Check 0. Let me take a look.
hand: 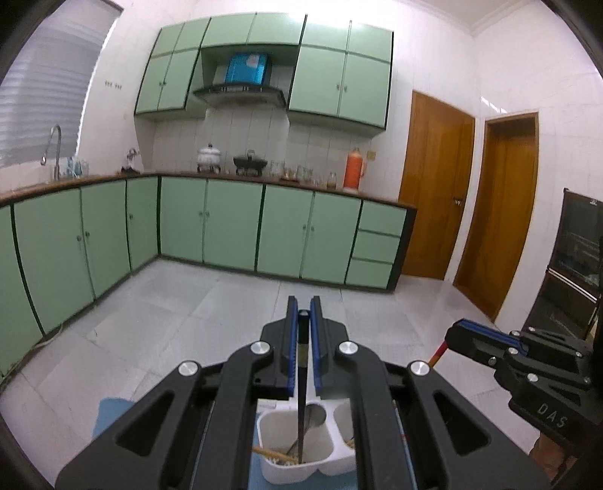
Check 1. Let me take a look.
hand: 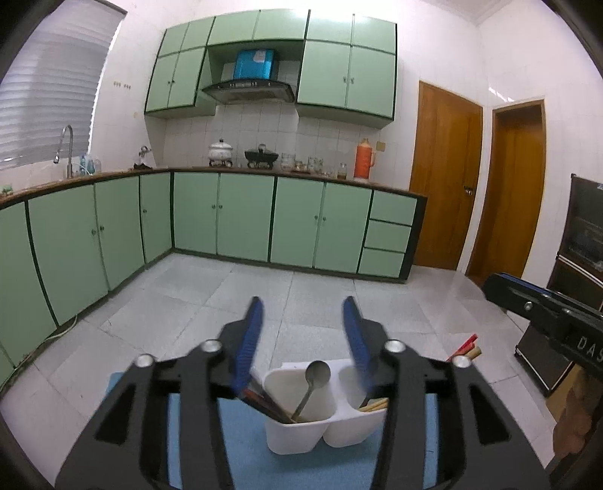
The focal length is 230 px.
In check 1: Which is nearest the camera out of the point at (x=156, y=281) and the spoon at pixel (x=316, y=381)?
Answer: the spoon at pixel (x=316, y=381)
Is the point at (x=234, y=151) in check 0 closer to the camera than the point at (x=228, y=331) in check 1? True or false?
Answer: false
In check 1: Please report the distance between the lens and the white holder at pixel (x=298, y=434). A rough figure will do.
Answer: 0.2 metres
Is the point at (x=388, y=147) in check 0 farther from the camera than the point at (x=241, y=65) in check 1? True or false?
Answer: true
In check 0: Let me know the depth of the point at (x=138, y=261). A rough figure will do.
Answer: 1.5 metres
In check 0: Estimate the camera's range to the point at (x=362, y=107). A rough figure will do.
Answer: 1.5 metres
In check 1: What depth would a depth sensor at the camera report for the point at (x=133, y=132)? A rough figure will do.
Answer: 1.6 metres
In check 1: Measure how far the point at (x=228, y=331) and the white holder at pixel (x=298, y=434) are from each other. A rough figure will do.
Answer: 0.2 metres
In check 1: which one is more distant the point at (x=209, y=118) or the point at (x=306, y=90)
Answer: the point at (x=209, y=118)
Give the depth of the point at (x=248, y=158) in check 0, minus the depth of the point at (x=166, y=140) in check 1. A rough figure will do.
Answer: -0.4 metres
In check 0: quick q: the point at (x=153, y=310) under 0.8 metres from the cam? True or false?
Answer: false
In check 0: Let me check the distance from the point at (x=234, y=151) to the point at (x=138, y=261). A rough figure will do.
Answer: 1.4 metres
